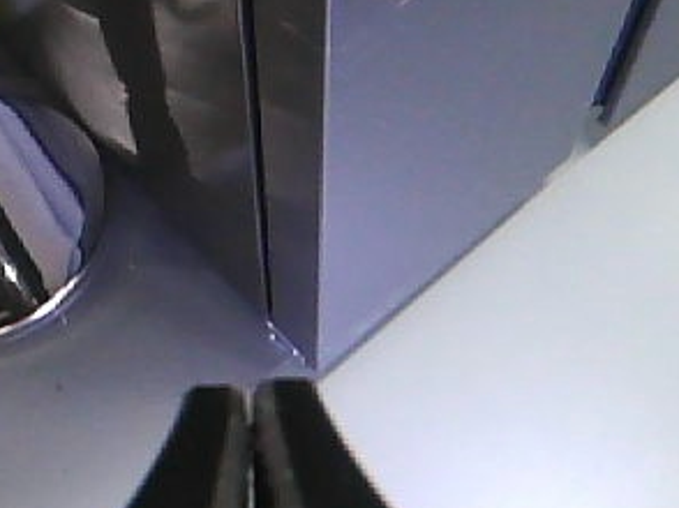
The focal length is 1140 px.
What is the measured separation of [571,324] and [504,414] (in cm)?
11.8

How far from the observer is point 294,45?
679 millimetres

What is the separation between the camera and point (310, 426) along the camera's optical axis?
0.335 feet

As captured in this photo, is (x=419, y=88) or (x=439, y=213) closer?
(x=419, y=88)

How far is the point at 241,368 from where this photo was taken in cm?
116.3

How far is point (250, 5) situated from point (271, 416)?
1.987 ft

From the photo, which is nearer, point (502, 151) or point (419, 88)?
point (419, 88)

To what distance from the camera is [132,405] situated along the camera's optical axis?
3.777 ft

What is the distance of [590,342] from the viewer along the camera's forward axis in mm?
1173

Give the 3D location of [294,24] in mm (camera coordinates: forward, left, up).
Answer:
(661, 26, 135)

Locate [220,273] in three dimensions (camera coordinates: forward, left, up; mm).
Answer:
(1194, 125, -21)

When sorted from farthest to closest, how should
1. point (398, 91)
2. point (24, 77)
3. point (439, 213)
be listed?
point (24, 77) > point (439, 213) > point (398, 91)

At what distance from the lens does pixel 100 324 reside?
3.886ft

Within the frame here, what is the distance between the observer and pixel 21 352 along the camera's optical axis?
1.172 m

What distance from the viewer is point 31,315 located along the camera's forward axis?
115.7 centimetres

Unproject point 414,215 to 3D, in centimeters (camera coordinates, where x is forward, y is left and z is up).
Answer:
(98.8, -6.4, 3.3)

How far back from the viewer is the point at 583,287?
1.198 m

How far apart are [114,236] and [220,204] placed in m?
0.247

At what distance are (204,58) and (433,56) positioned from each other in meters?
0.163

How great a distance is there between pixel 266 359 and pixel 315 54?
21.74 inches

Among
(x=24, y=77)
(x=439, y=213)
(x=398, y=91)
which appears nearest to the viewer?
(x=398, y=91)

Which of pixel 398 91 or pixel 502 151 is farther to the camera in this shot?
pixel 502 151

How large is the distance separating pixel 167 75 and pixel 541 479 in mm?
533
